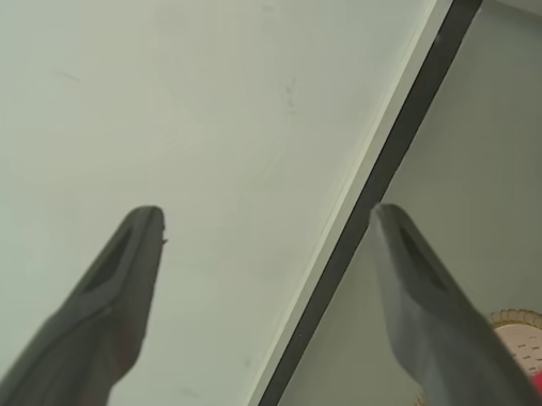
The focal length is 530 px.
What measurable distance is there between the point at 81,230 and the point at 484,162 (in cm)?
54.3

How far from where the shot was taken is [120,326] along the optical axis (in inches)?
3.40

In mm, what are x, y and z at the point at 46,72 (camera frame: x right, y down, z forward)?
(-258, -152, 604)

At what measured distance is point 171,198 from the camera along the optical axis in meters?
0.721

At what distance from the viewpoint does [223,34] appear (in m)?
0.626

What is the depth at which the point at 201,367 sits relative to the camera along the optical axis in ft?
2.990

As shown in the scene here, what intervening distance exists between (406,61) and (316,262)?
0.341m

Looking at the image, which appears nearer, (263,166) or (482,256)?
(482,256)

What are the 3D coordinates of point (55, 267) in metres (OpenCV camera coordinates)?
(-0.307, 0.092, 0.744)

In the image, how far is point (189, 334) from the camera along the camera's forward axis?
869mm

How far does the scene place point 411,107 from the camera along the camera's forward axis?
72.5 centimetres

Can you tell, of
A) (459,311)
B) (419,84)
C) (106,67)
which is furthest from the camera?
(419,84)

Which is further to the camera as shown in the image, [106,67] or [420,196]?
[420,196]

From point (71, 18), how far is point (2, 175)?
22.0 cm

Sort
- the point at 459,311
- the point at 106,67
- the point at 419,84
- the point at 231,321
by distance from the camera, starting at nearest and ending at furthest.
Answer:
the point at 459,311 < the point at 106,67 < the point at 419,84 < the point at 231,321

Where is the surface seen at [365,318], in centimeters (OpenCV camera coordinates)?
(14.9, 18.2, 80.4)

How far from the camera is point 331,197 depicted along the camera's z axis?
785 mm

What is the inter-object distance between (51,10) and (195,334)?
1.768 ft

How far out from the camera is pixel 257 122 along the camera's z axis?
0.694m

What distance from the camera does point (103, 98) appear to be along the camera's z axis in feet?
2.082

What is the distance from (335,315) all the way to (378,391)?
16.0 cm

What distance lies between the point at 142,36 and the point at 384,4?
0.300 m

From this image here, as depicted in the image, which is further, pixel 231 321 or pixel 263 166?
pixel 231 321
